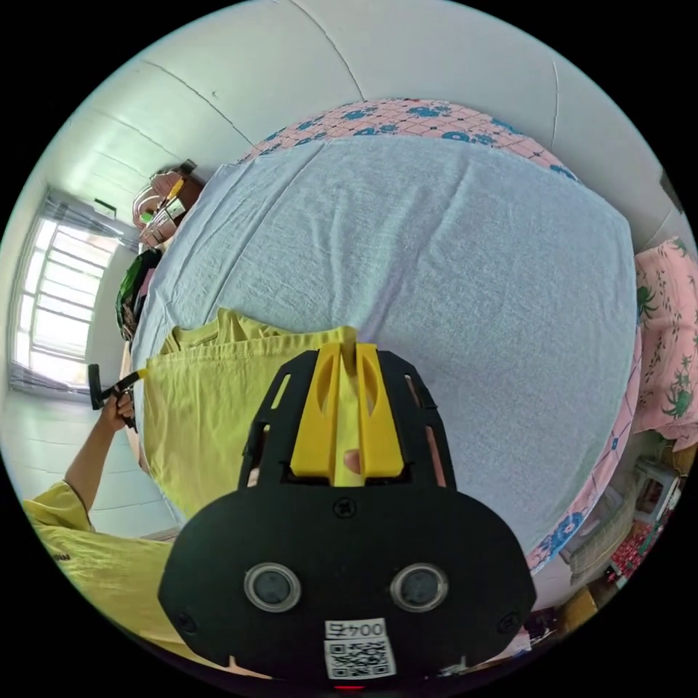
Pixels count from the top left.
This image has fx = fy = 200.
**Question:** Camera-to-point at (x=279, y=289) range?
(A) 17.5 cm
(B) 27.9 cm
**Answer:** (B) 27.9 cm

**Question:** Okay, the point at (x=195, y=367) versus the point at (x=364, y=255): which one's closer to the camera?
(A) the point at (x=364, y=255)
(B) the point at (x=195, y=367)
**Answer:** (A) the point at (x=364, y=255)

**Question:** Does the gap between the lens and the point at (x=503, y=229) exceed 40 cm?
(A) No
(B) Yes
**Answer:** (A) No

**Question:** In terms of distance to the camera, which is greater: the point at (x=472, y=442) or the point at (x=419, y=185)?
(A) the point at (x=472, y=442)
(B) the point at (x=419, y=185)
**Answer:** (B) the point at (x=419, y=185)

**Question:** What distance separates the point at (x=241, y=366) from the camera?
(A) 28.0 cm
(B) 13.1 cm
**Answer:** (A) 28.0 cm

**Question:** Measure how far the point at (x=503, y=229) and the point at (x=472, y=442) are from each other.
(A) 24.6 cm
(B) 39.9 cm
**Answer:** (A) 24.6 cm

